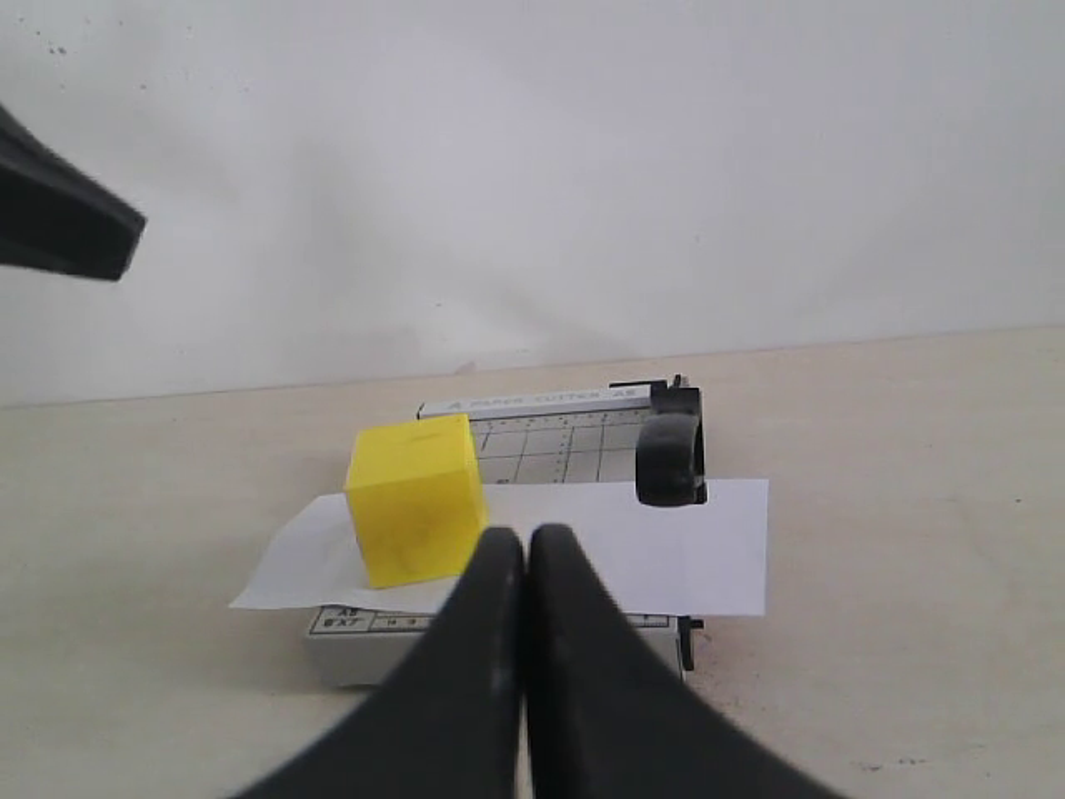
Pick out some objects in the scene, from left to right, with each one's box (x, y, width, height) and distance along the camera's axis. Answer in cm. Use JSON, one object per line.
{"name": "white paper sheet", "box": [231, 479, 538, 137], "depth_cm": 38.7}
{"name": "yellow cube", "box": [344, 414, 144, 174], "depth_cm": 39.5}
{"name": "black tape roll", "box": [636, 413, 70, 95], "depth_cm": 24.5}

